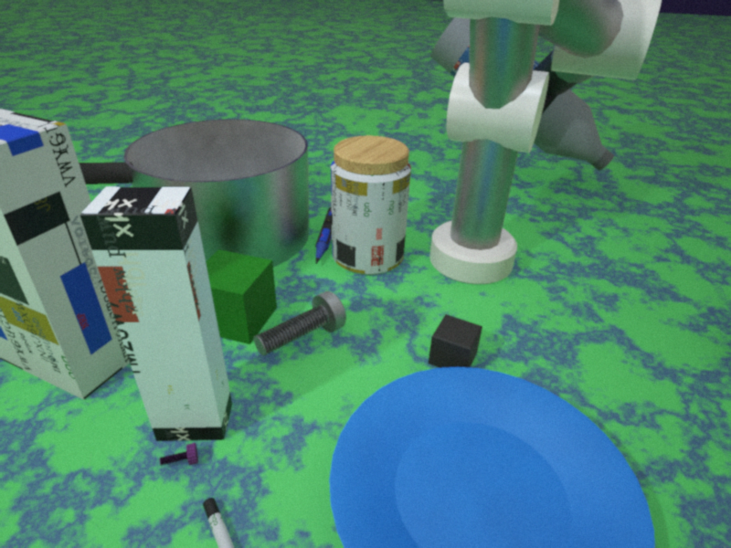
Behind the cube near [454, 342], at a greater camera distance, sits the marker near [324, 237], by 17.7 cm.
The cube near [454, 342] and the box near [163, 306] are 23.3 cm apart.
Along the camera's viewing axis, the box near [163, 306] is 29.7 cm out.
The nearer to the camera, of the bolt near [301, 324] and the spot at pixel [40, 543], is the spot at pixel [40, 543].
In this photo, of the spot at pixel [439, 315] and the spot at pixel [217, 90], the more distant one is the spot at pixel [217, 90].
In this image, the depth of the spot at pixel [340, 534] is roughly 29.4 cm.
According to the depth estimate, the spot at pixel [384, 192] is 49.4 cm from the camera.
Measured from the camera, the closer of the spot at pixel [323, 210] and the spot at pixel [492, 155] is the spot at pixel [492, 155].
